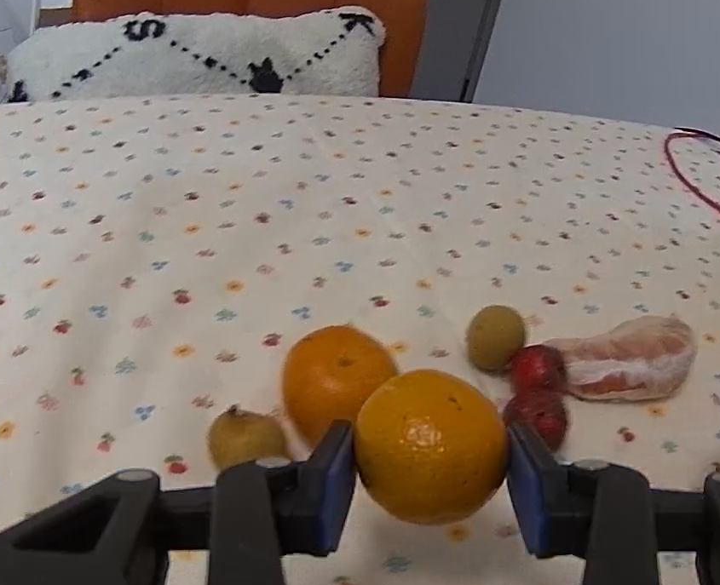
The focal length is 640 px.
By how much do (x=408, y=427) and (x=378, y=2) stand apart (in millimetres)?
789

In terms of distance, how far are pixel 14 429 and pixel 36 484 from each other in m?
0.026

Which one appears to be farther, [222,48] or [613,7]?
[613,7]

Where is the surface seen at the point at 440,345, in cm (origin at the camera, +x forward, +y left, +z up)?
(27.0, -3.4, -2.3)

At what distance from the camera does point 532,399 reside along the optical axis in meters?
0.224

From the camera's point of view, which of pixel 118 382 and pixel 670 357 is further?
pixel 670 357

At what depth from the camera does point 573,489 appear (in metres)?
0.104

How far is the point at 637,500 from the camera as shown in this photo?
0.283 ft

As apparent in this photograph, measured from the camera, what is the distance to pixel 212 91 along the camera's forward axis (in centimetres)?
70.1

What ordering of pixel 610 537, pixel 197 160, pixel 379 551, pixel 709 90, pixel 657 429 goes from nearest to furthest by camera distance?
pixel 610 537 → pixel 379 551 → pixel 657 429 → pixel 197 160 → pixel 709 90

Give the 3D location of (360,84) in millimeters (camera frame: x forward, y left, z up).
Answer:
(773, 4, 262)

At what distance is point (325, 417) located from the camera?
0.652 ft

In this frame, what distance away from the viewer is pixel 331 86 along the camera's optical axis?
29.80 inches

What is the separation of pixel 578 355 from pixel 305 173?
0.632 feet

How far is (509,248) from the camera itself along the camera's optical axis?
0.340 meters

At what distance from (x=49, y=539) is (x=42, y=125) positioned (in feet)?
1.209

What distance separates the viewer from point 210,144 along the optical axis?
38.2cm
